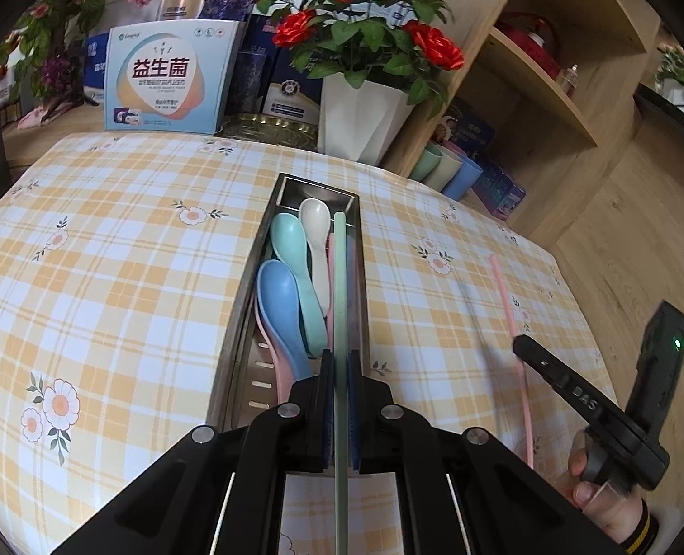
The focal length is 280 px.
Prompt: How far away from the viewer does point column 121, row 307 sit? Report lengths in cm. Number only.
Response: 17.2

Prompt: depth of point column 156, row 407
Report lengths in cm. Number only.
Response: 14.1

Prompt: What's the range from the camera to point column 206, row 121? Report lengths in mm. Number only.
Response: 427

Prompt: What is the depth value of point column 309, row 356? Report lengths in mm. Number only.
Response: 208

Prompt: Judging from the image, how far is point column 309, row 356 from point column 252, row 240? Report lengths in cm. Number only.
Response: 13.2

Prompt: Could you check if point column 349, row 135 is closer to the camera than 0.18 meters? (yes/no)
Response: No.

